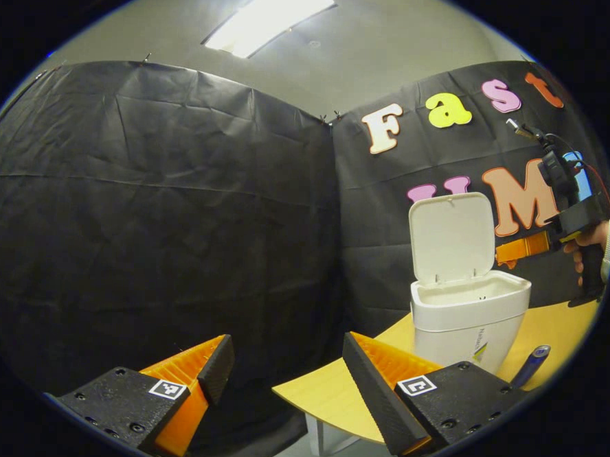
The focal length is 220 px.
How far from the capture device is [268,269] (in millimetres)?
763

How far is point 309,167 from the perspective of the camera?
105.3 cm

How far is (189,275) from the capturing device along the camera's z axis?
529mm

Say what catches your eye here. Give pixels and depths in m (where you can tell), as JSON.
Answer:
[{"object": "pop can", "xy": [530, 366]}, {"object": "table", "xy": [329, 394], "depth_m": 0.367}, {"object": "bin", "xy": [467, 319]}]

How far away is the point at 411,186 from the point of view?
2.979ft

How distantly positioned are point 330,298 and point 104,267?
3.221 feet

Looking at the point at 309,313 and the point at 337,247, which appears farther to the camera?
the point at 337,247

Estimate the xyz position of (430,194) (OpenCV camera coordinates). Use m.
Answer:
(0.556, -0.170, 0.836)

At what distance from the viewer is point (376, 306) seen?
1068 millimetres

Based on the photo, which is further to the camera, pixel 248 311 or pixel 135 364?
pixel 248 311

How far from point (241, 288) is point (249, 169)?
18.79 inches

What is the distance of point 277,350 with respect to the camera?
74.1 cm

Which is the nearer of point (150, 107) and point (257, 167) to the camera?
point (150, 107)

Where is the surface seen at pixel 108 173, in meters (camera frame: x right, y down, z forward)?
(-0.493, -0.163, 0.366)

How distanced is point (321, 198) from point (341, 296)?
618 millimetres

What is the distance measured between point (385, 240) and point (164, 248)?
940mm

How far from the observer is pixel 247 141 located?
0.75 meters

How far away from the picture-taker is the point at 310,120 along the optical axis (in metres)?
1.14
